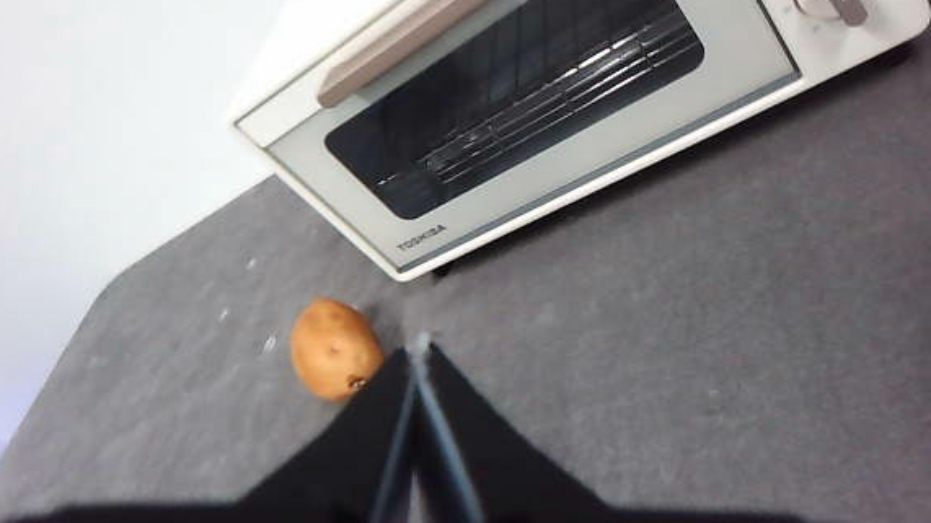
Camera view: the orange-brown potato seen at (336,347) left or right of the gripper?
left
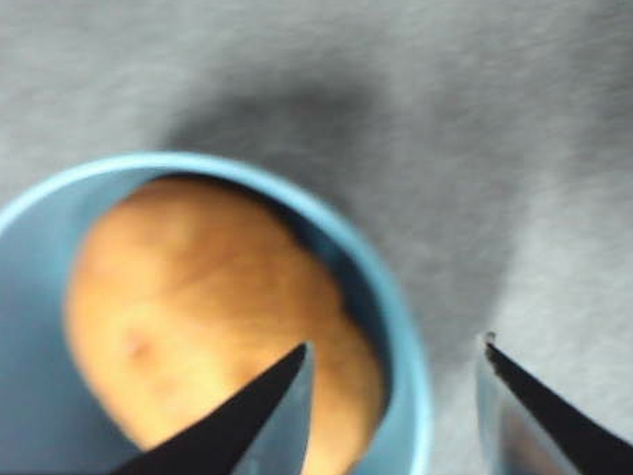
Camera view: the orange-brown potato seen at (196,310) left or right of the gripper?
left
